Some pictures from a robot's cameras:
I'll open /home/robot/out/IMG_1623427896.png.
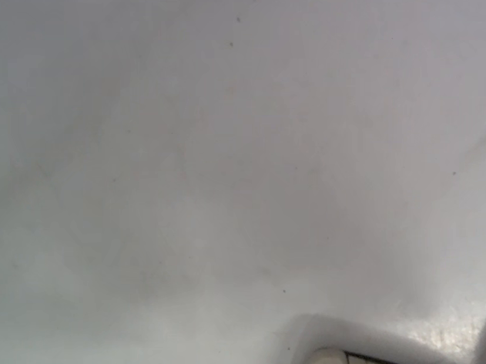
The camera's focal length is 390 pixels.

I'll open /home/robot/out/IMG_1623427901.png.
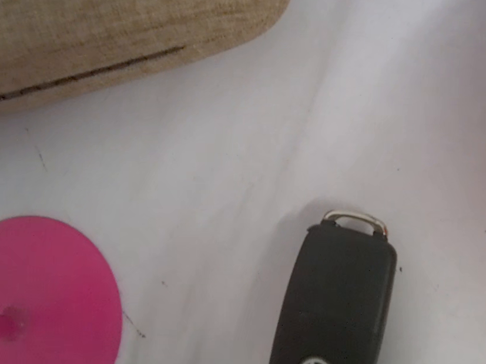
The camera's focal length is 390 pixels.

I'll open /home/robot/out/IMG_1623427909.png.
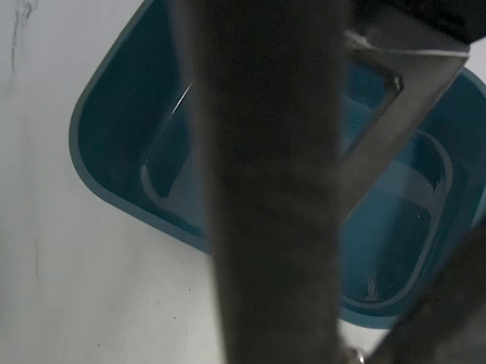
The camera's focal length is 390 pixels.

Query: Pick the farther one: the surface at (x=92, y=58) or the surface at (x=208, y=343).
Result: the surface at (x=92, y=58)
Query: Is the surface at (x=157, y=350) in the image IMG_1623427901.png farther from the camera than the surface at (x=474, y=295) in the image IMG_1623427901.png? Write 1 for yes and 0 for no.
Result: 1
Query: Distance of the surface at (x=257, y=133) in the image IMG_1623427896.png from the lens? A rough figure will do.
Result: 11 cm
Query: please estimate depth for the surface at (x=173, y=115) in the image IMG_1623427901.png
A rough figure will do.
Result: 16 cm
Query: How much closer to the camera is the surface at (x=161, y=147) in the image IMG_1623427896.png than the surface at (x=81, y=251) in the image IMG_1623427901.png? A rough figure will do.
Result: 5 cm
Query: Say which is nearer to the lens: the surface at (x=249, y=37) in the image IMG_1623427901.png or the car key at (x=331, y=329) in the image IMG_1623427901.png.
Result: the car key at (x=331, y=329) in the image IMG_1623427901.png
